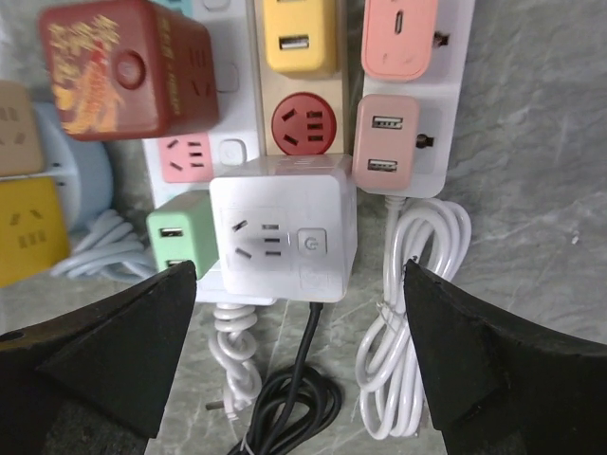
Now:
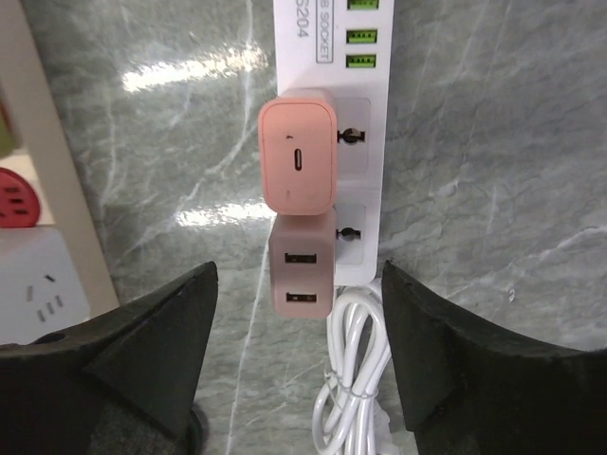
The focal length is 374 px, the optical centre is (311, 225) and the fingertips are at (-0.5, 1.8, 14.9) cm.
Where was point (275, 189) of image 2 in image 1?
[374, 51]
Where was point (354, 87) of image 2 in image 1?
out of view
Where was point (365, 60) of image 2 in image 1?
out of view
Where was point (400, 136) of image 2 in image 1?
[476, 60]
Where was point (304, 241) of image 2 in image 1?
[392, 105]
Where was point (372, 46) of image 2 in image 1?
out of view
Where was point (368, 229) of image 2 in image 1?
[441, 138]
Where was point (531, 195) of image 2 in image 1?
[603, 127]
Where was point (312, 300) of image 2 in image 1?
[392, 169]
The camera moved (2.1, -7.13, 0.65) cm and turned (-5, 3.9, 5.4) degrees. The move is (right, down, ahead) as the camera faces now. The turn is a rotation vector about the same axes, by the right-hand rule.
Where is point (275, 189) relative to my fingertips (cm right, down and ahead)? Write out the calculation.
In image 1: (374, 51)
Lens distortion: small
Corrected for the turn = (374, 51) rotated by (5, -3.9, -5.4) degrees = (332, 7)
Disparity in y = 7 - 189 = -182 px
Pixels from centre = 7 - 225 = -218 px
Depth = (focal length · move down - pixels from centre · move ahead) / disparity = (374 · (-7.13) - (-218) · 0.65) / (-182) = (-2666.62 - (-141.7)) / (-182) = -2524.92 / (-182) = 13.9 cm
Right of the camera = (x - centre x) · depth / focal length = (275 - 311) · 13.9 / 374 = -1.3 cm
Down from the camera = (y - centre y) · depth / focal length = (189 - 225) · 13.9 / 374 = -1.3 cm
Offset = (right, down, depth) - fingertips = (-1.3, -1.3, 13.9) - (-0.5, 1.8, 14.9) = (-0.8, -3.1, -1.0) cm
Is that point where the fingertips would close? no
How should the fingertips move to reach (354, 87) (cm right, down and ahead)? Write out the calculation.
In image 1: out of view, so can't triangulate
Depth ≈ 16.0 cm
Right of the camera = (x - centre x) · depth / focal length = (354 - 311) · 16.0 / 374 = 1.8 cm
Down from the camera = (y - centre y) · depth / focal length = (87 - 225) · 16.0 / 374 = -5.9 cm
Offset = (right, down, depth) - fingertips = (1.8, -5.9, 16.0) - (-0.5, 1.8, 14.9) = (2.3, -7.7, 1.1) cm
Is that point where the fingertips would close? no
